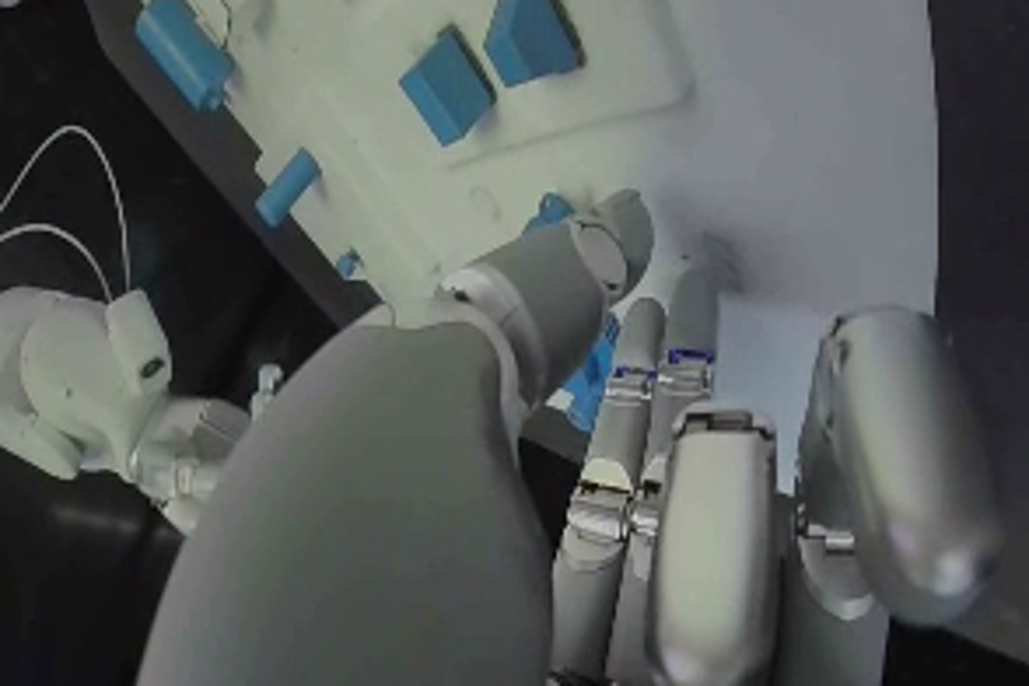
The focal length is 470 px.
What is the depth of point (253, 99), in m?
0.248
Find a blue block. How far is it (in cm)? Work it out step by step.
Location: (442, 85)
Endpoints: (425, 53), (471, 123)
Size in the image = √((471 - 425)² + (123 - 53)²) = 84 px
True size ≈ 2.1 cm
Depth = focal length · true size / size in the image = 470 · 2.1 / 84 = 11.8 cm
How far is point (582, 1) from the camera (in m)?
0.089
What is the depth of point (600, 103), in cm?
10.9
